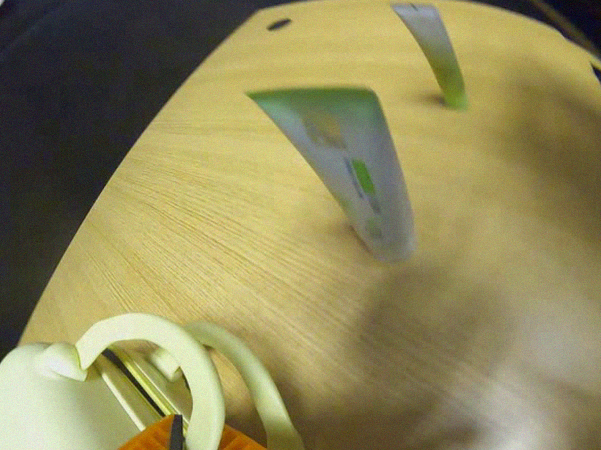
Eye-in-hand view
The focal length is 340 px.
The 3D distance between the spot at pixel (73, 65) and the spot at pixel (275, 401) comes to 58 cm.
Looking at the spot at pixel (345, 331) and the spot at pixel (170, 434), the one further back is the spot at pixel (345, 331).
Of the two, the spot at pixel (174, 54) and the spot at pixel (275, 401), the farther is the spot at pixel (174, 54).
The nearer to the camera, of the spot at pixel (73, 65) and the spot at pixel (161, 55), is the spot at pixel (73, 65).
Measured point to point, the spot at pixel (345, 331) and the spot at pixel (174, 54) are 56 cm apart.
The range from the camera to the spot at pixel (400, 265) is 21 cm.
